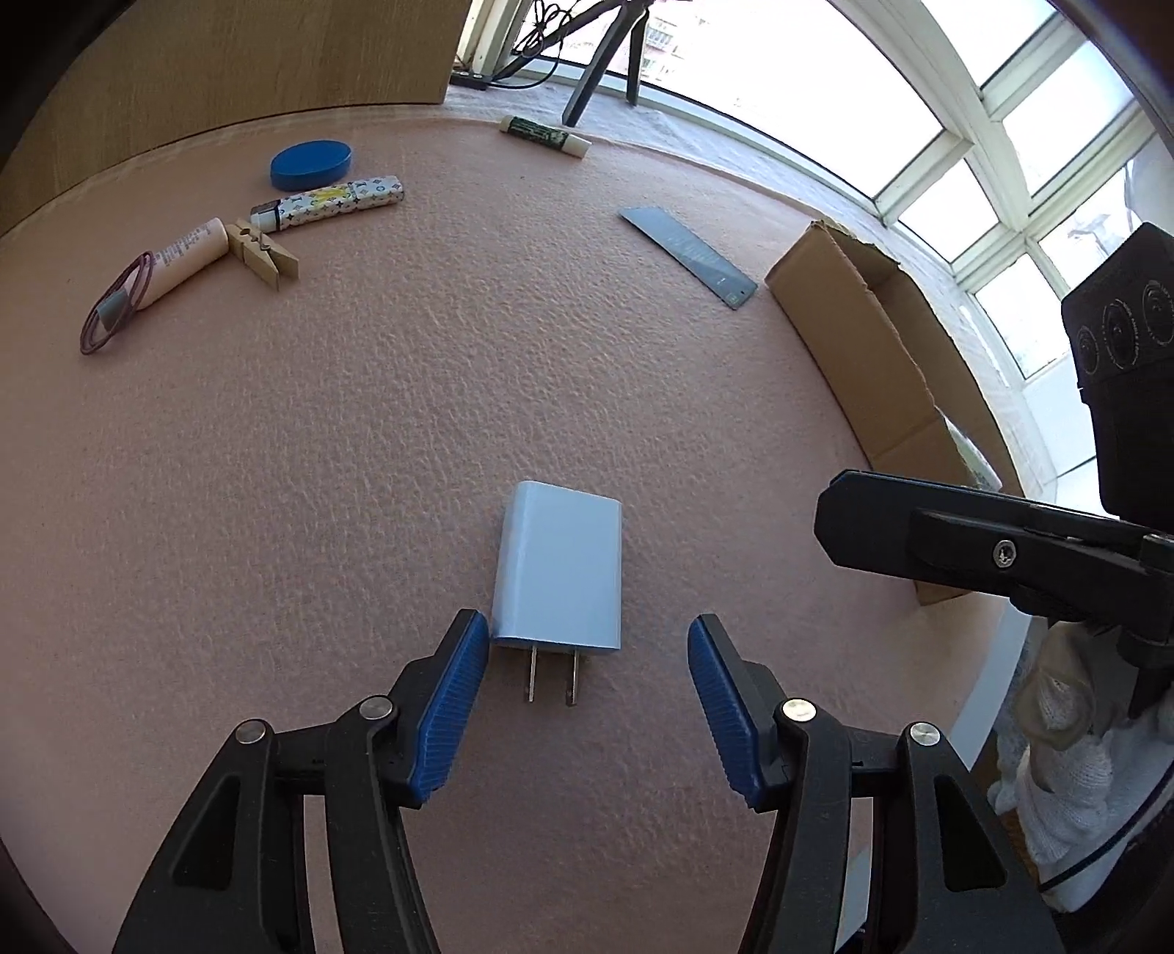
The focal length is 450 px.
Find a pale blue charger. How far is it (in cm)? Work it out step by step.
Position in the image: (560, 569)
Opposite edges: (494, 587), (621, 601)
Size in pixels = sqrt((621 - 494)^2 + (601 - 587)^2) = 128 px
Real size ≈ 3.6 cm
Distance = focal length * real size / size in pixels = 450 * 3.6 / 128 = 12.7 cm
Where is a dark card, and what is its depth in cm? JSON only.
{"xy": [688, 246], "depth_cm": 26.2}
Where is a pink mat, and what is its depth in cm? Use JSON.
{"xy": [367, 441], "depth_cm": 13.9}
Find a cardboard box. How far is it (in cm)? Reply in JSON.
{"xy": [866, 346], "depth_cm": 22.5}
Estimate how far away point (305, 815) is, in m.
0.087
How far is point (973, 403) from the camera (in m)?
0.282
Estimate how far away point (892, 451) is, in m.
0.228
